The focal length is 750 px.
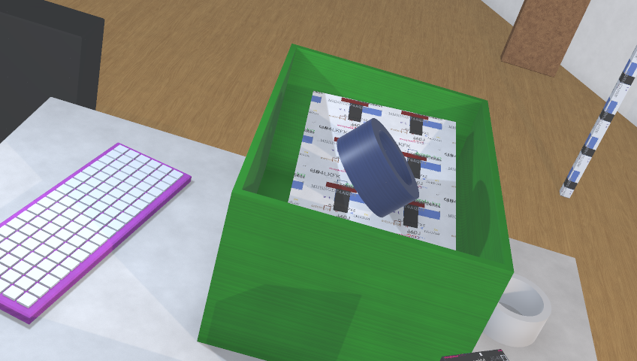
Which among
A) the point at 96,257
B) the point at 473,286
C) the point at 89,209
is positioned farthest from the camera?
the point at 89,209

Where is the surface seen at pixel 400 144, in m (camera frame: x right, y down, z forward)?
(0.112, -0.050, 1.023)

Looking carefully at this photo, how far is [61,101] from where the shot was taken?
1.22 meters

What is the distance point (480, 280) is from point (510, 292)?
0.31 m

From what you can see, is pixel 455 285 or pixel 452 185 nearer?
pixel 455 285

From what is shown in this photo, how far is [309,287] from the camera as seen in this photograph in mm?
812

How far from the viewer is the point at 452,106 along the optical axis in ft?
3.63

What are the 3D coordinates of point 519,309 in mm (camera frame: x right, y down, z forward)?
(288, 184, 1072)

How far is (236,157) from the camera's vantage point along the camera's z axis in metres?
1.22

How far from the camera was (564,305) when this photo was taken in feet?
3.65

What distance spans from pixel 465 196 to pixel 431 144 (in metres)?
0.09

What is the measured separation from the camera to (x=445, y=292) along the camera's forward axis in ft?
2.60

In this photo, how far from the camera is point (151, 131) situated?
3.982 ft

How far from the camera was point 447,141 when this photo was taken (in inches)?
41.10

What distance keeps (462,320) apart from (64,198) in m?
0.54

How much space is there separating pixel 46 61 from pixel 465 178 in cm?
133.0

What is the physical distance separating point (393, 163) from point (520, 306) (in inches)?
12.31

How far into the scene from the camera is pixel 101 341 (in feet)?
2.76

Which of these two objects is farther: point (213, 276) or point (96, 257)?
point (96, 257)

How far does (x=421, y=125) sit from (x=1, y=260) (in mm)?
573

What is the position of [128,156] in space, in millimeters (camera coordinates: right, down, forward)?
(-282, -36, 1115)

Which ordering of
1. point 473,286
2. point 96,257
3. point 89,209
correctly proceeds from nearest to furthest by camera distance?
point 473,286, point 96,257, point 89,209
